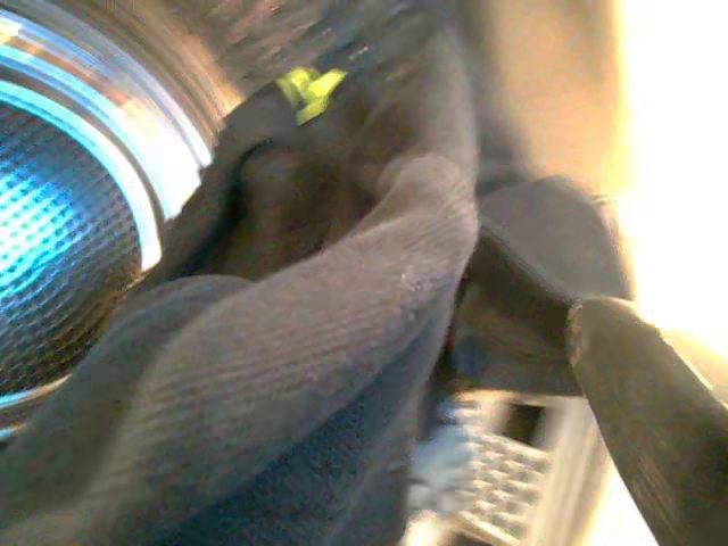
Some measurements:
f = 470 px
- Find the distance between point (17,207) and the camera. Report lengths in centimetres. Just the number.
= 49.7
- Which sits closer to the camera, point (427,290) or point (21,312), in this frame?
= point (427,290)
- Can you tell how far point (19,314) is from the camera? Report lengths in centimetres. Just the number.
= 49.2
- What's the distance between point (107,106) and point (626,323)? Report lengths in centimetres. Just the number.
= 58.0
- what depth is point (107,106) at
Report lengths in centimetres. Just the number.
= 51.3
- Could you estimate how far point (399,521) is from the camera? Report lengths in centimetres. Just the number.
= 8.9
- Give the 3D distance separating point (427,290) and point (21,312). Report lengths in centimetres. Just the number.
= 57.2
